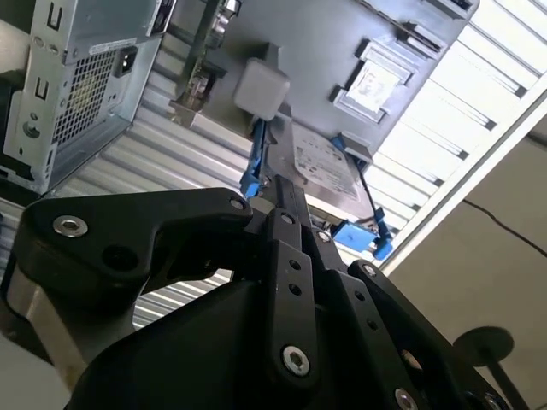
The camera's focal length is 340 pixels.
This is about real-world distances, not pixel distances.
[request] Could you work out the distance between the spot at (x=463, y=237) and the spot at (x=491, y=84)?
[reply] 127.6 cm
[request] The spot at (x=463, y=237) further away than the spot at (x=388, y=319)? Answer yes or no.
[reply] yes
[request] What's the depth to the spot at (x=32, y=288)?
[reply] 6.8 cm
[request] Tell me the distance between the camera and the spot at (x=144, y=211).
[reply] 8.5 cm
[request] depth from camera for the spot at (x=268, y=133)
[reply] 29.0 cm
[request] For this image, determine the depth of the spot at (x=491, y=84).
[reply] 33.7 cm
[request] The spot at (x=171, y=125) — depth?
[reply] 36.1 cm
